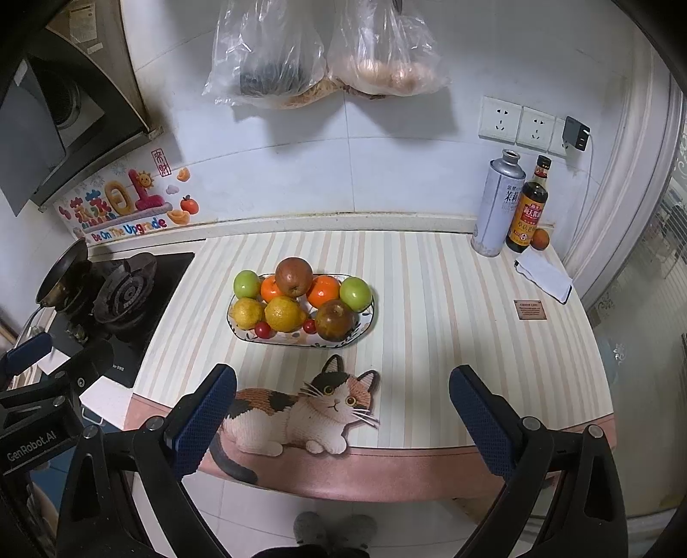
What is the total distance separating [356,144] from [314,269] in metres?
0.280

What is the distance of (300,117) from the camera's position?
0.436m

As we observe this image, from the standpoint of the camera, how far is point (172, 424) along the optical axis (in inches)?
2.62

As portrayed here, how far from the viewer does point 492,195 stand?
1.464ft

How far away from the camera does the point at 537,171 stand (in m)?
0.407

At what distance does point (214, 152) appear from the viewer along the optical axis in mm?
497

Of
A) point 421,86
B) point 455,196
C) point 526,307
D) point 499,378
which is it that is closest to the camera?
point 421,86

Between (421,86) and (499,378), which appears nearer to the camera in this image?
(421,86)

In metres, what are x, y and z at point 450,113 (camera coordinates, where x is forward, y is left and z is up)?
(0.392, -0.208, 0.343)

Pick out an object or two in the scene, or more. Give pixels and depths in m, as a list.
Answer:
- printed cat [300,412]: 0.383 m
- sauce bottle [527,206]: 0.458 m
- table [429,300]: 0.494 m
- lone orange fruit [539,238]: 0.519 m

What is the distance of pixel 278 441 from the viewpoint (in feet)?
1.164

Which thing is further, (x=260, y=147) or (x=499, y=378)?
(x=260, y=147)

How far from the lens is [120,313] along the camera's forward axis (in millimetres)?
470

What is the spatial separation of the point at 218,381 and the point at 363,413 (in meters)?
0.329

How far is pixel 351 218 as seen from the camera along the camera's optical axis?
0.618 meters

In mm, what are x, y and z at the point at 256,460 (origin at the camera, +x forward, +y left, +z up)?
(334, 130, -259)

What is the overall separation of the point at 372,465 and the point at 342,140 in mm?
577

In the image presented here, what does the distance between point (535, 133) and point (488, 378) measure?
503 mm
